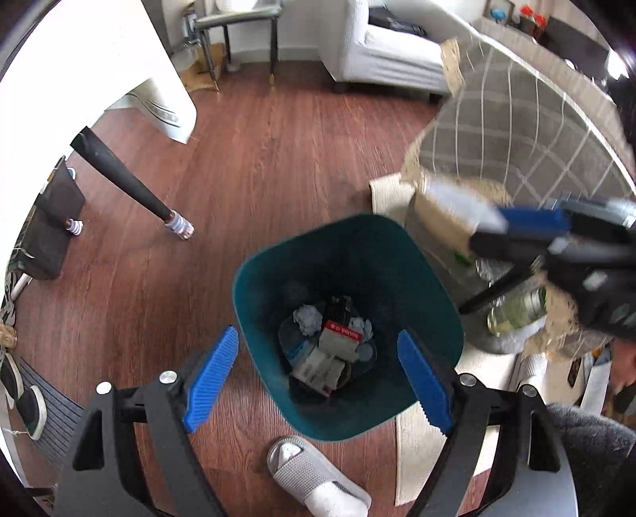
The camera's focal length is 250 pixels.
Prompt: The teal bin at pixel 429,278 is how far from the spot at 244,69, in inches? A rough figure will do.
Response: 61in.

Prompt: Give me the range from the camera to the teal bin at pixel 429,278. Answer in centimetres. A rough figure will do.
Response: 28cm.

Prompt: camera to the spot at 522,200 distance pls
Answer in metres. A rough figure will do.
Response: 0.16m.

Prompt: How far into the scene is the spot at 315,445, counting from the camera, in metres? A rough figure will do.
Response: 0.41m.

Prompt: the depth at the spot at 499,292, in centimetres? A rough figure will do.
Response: 29cm.

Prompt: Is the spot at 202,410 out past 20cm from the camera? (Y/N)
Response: N.

